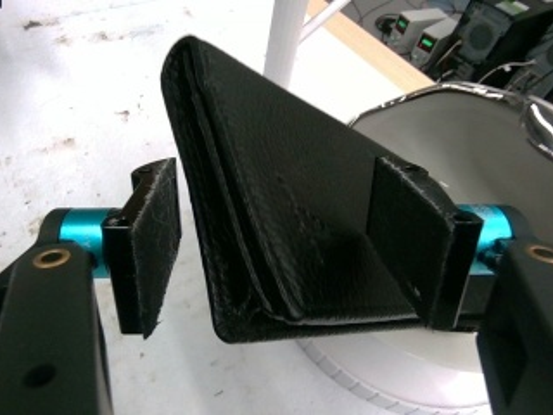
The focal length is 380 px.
larger camera distance the wallet at x=277, y=227 or pixel x=427, y=343 = pixel x=427, y=343
pixel x=308, y=54 observed depth (cm) = 39
range the wallet at x=277, y=227 to pixel x=427, y=343 (cm) = 11
